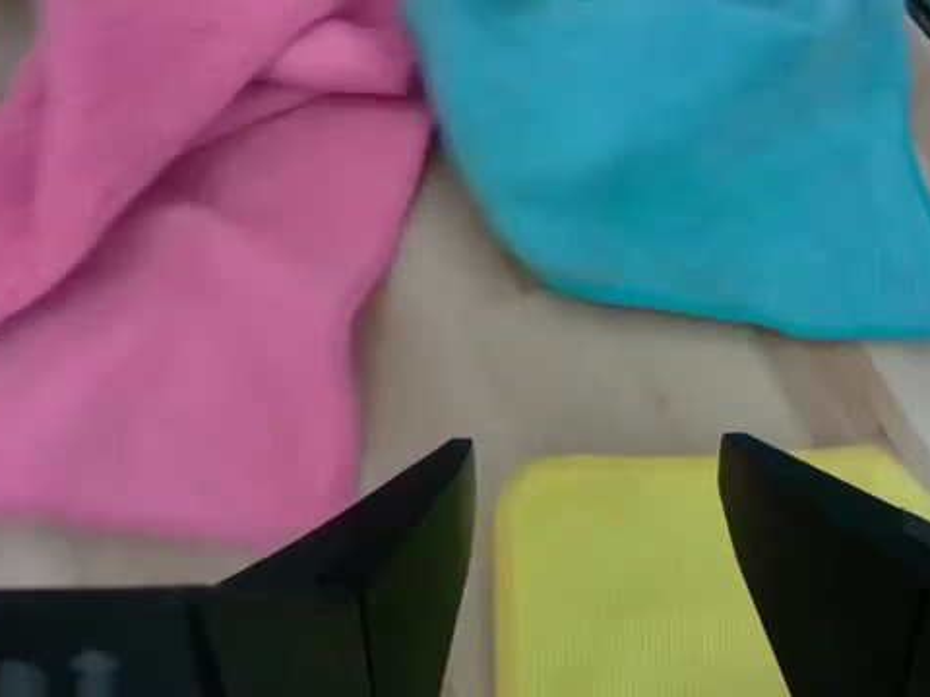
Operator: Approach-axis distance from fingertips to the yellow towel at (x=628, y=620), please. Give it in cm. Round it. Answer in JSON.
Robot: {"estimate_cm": 5}
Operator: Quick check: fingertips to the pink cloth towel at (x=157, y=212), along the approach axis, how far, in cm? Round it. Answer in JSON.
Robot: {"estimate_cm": 10}
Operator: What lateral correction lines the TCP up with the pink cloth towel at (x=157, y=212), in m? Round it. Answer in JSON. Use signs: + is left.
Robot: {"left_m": 0.13}
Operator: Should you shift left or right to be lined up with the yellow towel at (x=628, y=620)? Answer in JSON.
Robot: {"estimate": "right"}
